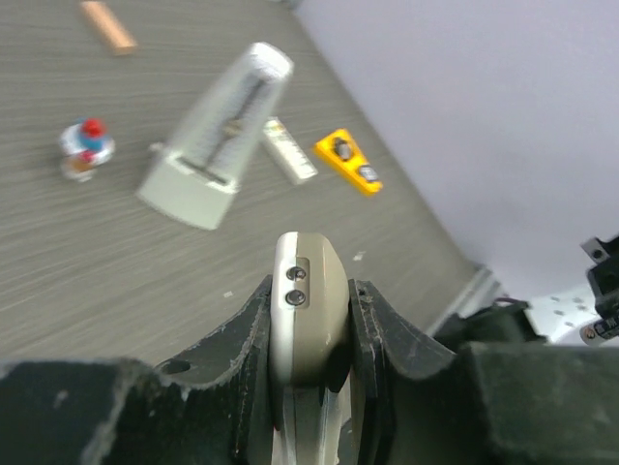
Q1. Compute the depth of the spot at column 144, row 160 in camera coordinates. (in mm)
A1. roughly 485 mm

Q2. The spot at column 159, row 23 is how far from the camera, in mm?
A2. roughly 622 mm

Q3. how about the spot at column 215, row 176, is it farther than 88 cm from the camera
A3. no

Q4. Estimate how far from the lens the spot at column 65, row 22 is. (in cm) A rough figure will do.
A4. roughly 52 cm

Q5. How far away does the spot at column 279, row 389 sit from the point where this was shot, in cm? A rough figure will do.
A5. roughly 11 cm

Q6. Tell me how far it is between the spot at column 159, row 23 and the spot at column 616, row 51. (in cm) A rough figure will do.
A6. roughly 70 cm

